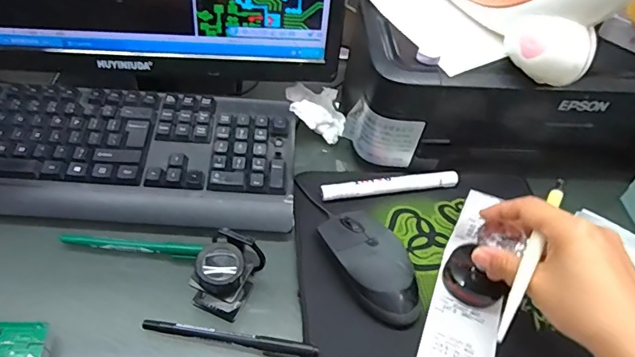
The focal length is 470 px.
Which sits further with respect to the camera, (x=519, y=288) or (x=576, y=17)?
(x=576, y=17)

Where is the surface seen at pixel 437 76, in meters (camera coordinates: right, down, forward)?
(0.104, -0.089, 0.436)

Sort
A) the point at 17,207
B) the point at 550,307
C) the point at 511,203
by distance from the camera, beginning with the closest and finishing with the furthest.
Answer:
the point at 550,307 < the point at 511,203 < the point at 17,207

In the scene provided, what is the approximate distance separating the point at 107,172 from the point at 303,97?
230 mm

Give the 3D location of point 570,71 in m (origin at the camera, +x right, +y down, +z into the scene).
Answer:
(0.199, -0.084, 0.402)

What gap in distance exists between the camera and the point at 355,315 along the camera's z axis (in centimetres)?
39.5

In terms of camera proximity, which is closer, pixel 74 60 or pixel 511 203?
pixel 511 203

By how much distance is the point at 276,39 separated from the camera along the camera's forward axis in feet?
1.57

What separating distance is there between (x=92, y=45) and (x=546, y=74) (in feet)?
1.39

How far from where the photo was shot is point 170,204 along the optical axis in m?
0.43

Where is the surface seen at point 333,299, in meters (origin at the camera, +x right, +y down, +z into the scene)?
(0.013, 0.105, 0.403)

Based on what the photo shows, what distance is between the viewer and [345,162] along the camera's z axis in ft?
1.82

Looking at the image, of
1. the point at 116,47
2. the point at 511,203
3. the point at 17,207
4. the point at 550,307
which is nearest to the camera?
the point at 550,307

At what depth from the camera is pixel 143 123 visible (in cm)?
48.0

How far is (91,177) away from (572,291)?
40.4 centimetres

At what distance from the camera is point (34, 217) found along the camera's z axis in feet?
1.36

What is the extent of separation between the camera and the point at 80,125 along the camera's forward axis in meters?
0.47

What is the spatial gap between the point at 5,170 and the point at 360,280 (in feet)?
1.15

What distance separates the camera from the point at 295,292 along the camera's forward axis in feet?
1.33

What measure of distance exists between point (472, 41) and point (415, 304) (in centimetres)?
25.2

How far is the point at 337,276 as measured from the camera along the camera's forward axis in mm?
417

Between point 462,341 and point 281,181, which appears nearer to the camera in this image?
point 462,341

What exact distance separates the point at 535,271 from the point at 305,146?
0.962 ft
